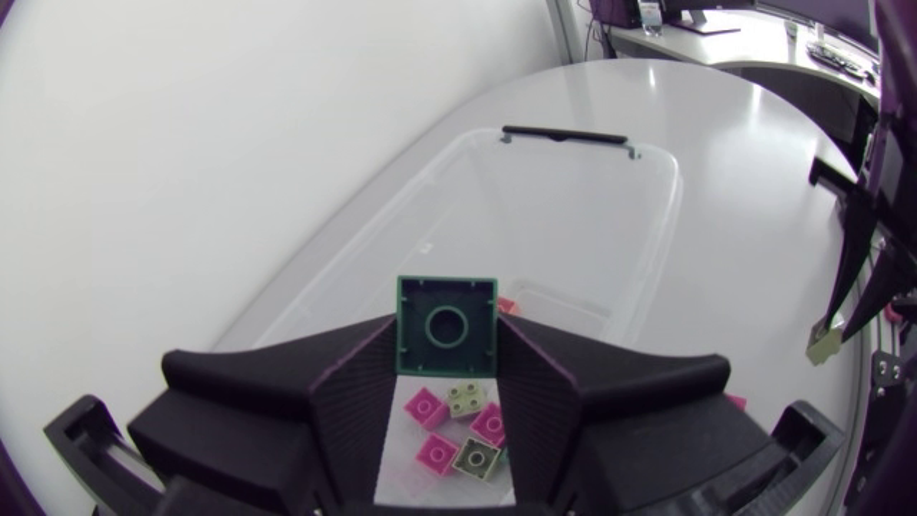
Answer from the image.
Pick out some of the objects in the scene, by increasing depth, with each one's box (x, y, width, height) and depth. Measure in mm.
1. pink toy brick: [416, 433, 42, 43], 234 mm
2. pink toy brick: [470, 403, 34, 44], 237 mm
3. pink toy brick: [404, 387, 46, 43], 273 mm
4. clear plastic container: [256, 129, 426, 216], 279 mm
5. clear plastic container: [639, 0, 23, 37], 777 mm

